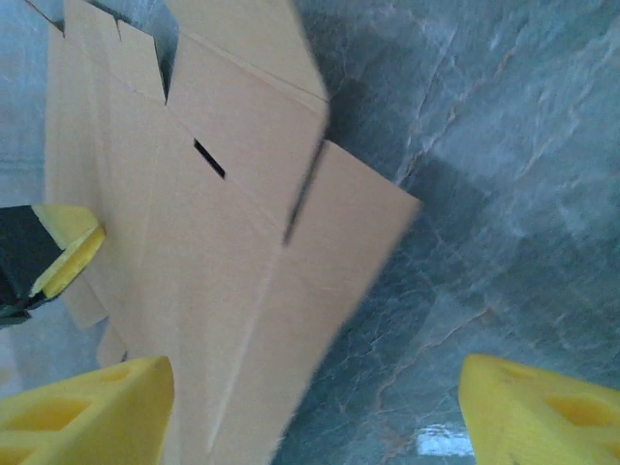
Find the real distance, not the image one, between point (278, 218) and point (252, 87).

About 5.7 cm.

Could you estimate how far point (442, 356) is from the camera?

About 12.4 cm.

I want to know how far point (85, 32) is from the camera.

About 27.9 cm.

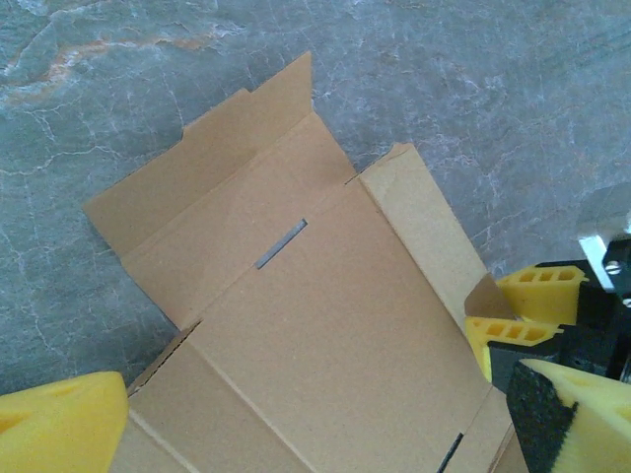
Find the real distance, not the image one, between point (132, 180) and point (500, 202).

About 27.8 cm.

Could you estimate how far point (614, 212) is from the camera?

About 17.1 cm.

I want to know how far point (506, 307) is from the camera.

About 27.4 cm.

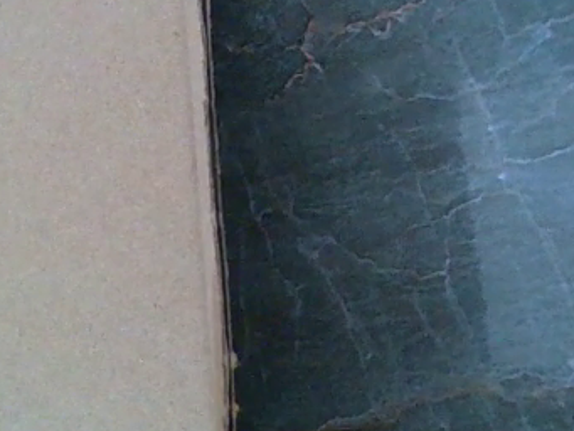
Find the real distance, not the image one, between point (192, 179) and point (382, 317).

About 4.5 cm.

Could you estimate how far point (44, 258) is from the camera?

About 15.2 cm.

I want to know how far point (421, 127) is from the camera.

About 11.2 cm.

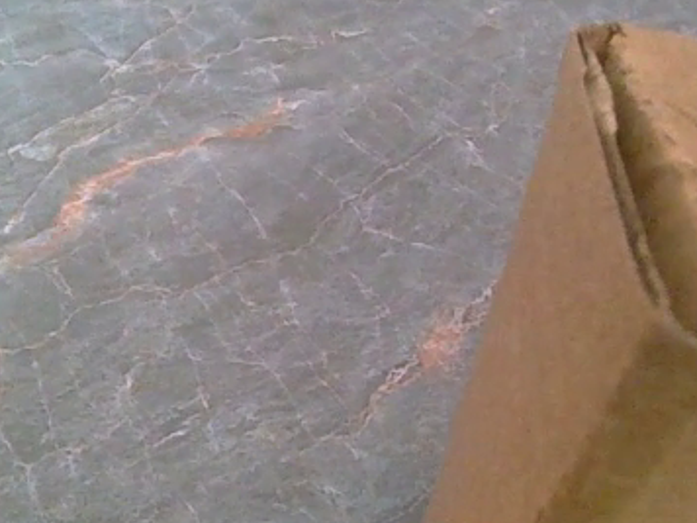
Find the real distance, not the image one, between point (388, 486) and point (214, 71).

About 16.2 cm.

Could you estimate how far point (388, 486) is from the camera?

About 18.1 cm.

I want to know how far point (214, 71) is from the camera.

About 27.4 cm.

